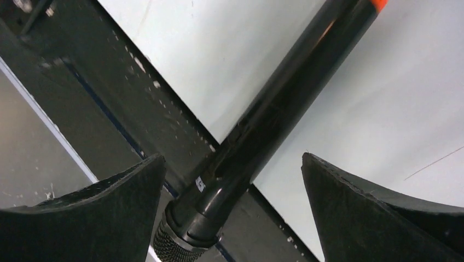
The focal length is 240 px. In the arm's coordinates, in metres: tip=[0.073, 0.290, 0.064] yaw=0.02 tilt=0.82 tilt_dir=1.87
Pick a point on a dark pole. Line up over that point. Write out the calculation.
Dark pole: pixel (197, 213)
Spot straight below the gripper: (240, 153)
Gap right in the image ≈ -0.030 m
Gap up in the image ≈ -0.044 m
Image right, in the arm's axes = (cos(yaw), sin(yaw)) = (cos(0.02), sin(0.02)) = (1.000, 0.020)
Image up, in the arm's axes = (-sin(yaw), cos(yaw)) = (-0.020, 1.000)
Move = gap right × image right + gap up × image up = -0.030 × (1.000, 0.020) + (-0.044) × (-0.020, 1.000) = (-0.029, -0.045) m
New position = tip + move = (0.073, 0.290) + (-0.029, -0.045) = (0.044, 0.245) m
Length of the move = √((-0.029)² + (-0.045)²) = 0.054 m
Lined up to begin with (within 0.02 m)? 0.054 ≥ 0.02, so no
